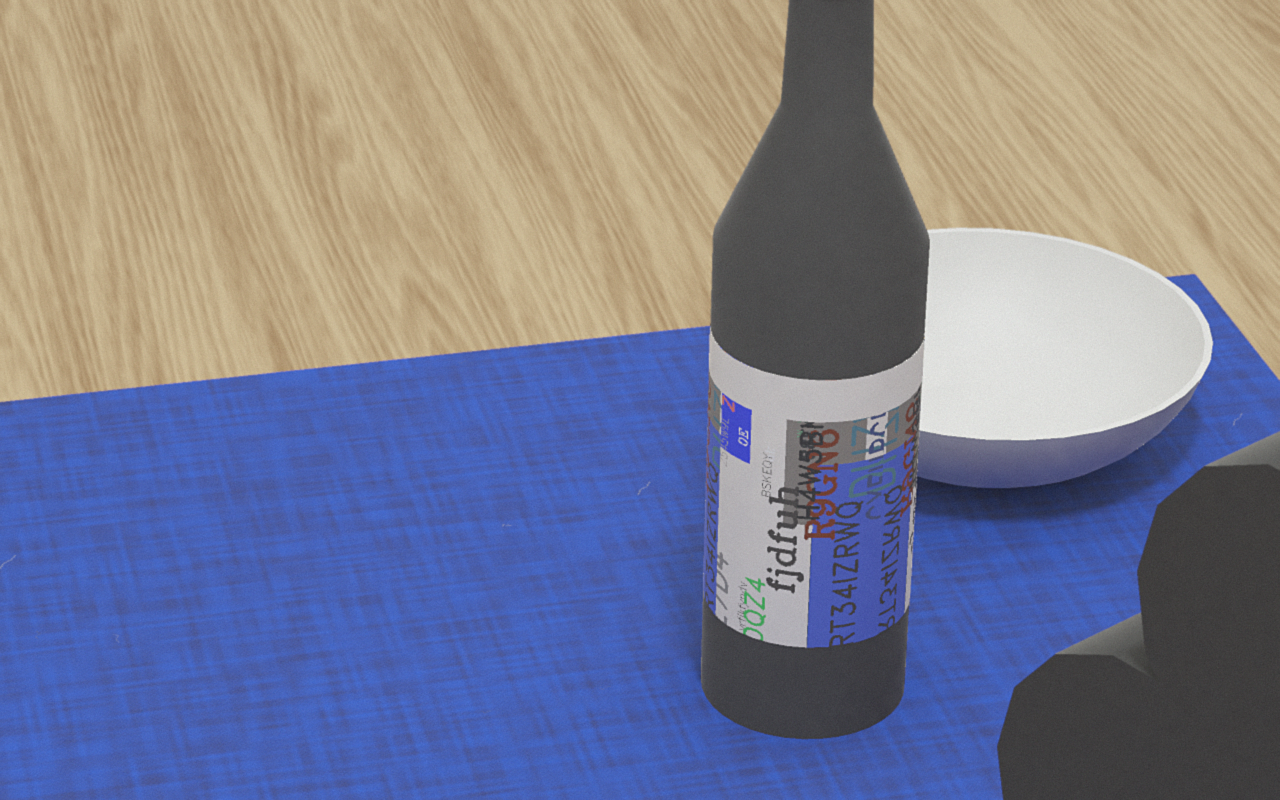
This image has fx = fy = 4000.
### Which of these two is further from the camera: the surface at (78, 382), the surface at (22, 428)?
the surface at (78, 382)

### how far away is the bowl at (1047, 358) from the camera in this shot
Roughly is fine.
about 169cm

### Checking: how far is the surface at (78, 382) from the bowl at (1047, 358)? Roughly is fine.
about 151cm

### Judging by depth only, is the surface at (813, 605) nearer to the viewer than the surface at (985, 428)? True or false?
true

### Order the surface at (1022, 390) and the surface at (1212, 287) by distance to the camera: which is closest?
the surface at (1022, 390)

### Report the depth value at the surface at (1179, 279). Roughly is fine.
about 178cm

